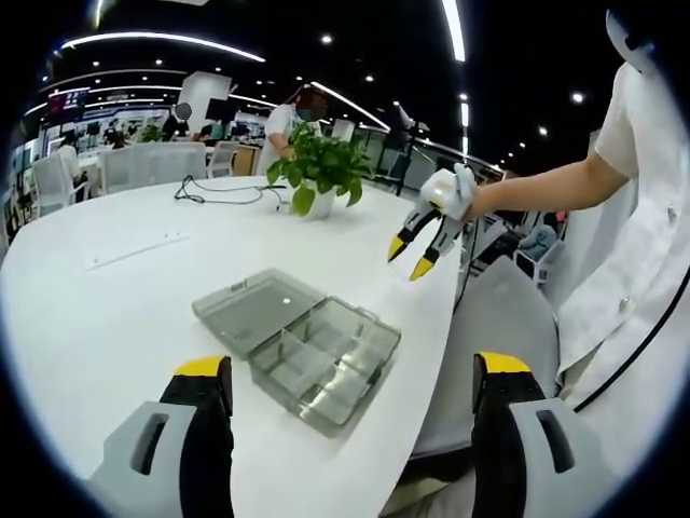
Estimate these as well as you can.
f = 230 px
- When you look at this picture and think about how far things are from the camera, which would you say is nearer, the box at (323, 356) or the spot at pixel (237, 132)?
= box at (323, 356)
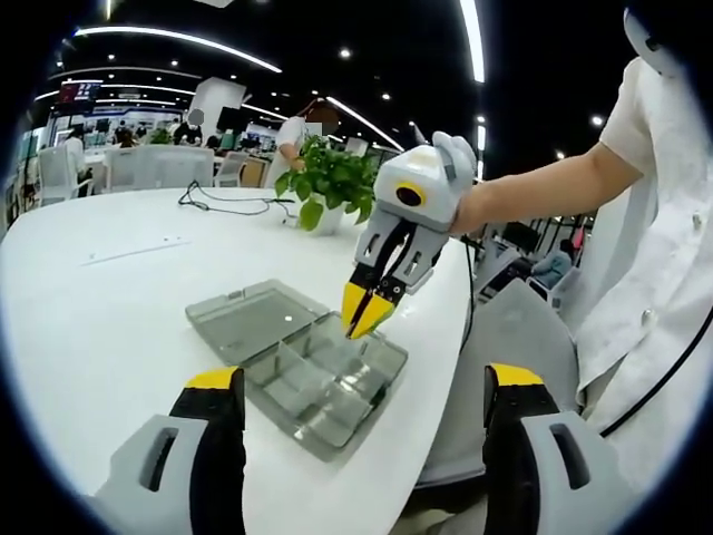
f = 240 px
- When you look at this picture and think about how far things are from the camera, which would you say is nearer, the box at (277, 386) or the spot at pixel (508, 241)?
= box at (277, 386)
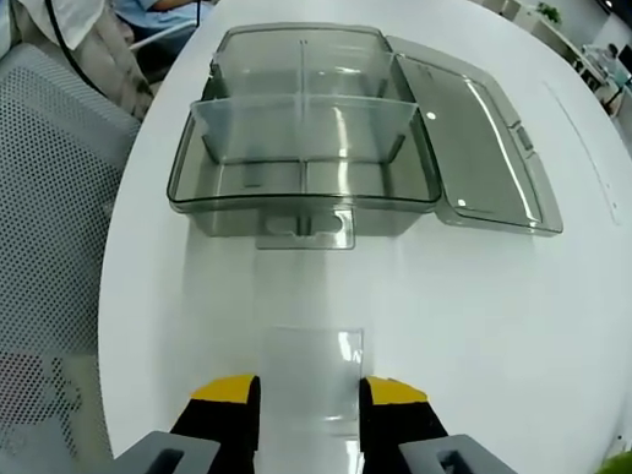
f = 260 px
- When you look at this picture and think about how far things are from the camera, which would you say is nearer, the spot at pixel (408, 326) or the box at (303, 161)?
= spot at pixel (408, 326)
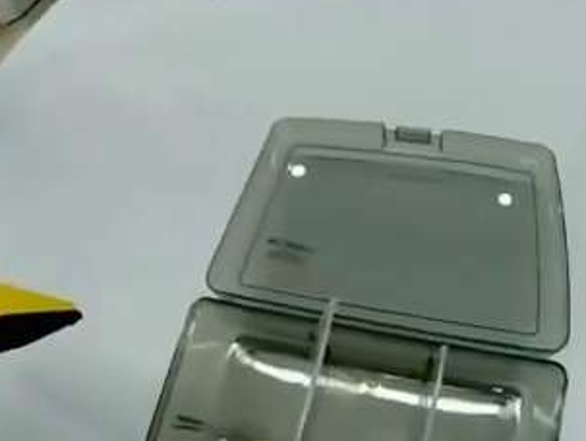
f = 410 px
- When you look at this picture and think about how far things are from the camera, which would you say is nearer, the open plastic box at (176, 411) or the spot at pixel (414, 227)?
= open plastic box at (176, 411)
